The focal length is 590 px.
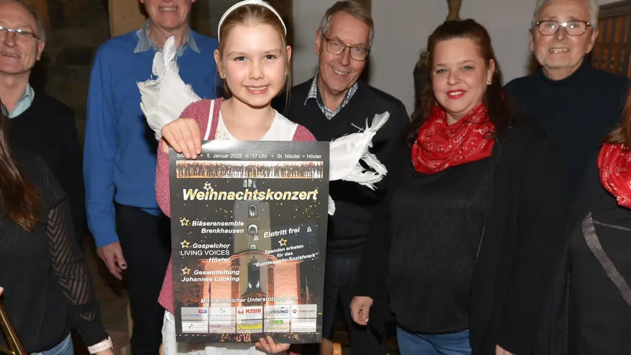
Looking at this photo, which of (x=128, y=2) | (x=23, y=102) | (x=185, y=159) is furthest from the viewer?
(x=128, y=2)

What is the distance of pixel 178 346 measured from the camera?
5.59 feet

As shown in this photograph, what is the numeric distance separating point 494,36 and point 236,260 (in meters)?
5.14

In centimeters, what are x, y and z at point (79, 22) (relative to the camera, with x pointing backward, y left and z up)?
(-556, 221, 145)

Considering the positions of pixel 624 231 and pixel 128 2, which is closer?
pixel 624 231

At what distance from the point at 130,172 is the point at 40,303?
42.1 inches

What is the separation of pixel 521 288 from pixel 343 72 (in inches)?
46.4

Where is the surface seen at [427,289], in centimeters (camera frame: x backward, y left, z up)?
(-212, -40, -41)

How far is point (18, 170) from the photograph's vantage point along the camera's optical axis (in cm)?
174

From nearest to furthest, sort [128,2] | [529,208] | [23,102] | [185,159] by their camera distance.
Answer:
[185,159]
[529,208]
[23,102]
[128,2]

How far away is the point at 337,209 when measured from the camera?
2.67 m

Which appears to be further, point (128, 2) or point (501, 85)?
point (128, 2)

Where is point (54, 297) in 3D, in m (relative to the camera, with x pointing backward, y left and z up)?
(-1.83, 0.82, -0.38)

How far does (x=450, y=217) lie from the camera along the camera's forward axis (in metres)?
2.07

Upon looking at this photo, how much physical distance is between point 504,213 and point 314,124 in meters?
0.99

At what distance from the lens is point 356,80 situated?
272 centimetres

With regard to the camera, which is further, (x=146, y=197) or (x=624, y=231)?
(x=146, y=197)

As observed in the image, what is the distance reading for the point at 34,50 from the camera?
2766 millimetres

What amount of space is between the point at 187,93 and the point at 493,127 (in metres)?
1.05

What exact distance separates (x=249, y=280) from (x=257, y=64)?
1.83 feet

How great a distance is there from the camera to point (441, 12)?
6080mm

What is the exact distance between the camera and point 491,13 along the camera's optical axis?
598 cm

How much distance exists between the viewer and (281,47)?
5.12ft
